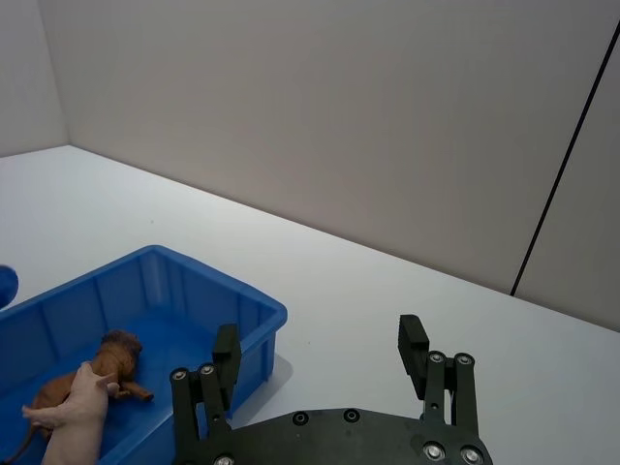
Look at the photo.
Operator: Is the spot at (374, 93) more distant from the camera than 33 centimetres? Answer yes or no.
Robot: yes
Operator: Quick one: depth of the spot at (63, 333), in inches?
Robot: The spot at (63, 333) sits about 13.1 inches away.
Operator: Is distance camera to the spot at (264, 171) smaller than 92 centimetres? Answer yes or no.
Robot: yes
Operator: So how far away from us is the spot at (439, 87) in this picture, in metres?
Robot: The spot at (439, 87) sits about 0.439 metres away.
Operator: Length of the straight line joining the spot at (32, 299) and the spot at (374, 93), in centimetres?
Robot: I get 42.3 centimetres.
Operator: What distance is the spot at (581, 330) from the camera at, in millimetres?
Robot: Somewhere near 428 millimetres.
